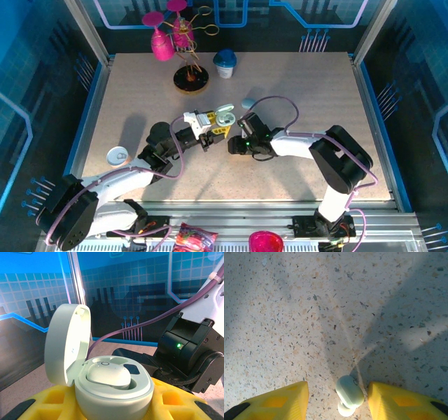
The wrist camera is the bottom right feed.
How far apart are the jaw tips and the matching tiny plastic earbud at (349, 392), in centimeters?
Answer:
0.9 cm.
